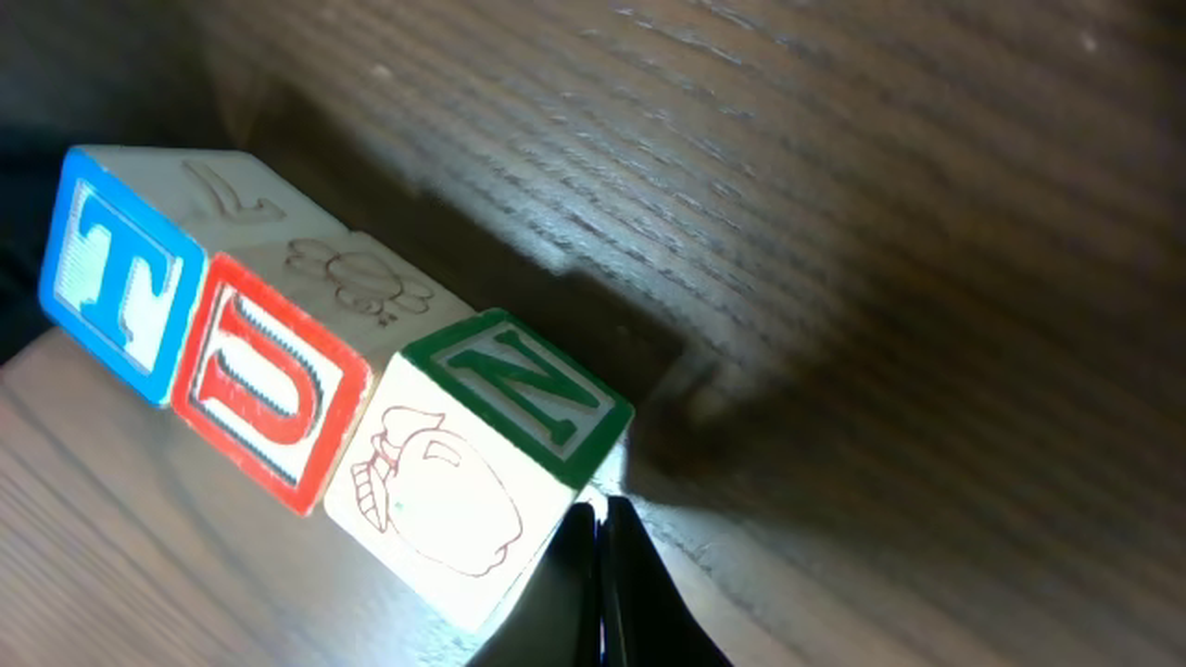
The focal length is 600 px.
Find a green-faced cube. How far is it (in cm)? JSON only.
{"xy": [492, 427], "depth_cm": 7.6}
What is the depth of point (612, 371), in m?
0.098
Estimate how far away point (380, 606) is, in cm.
12.9
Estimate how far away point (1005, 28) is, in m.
0.070
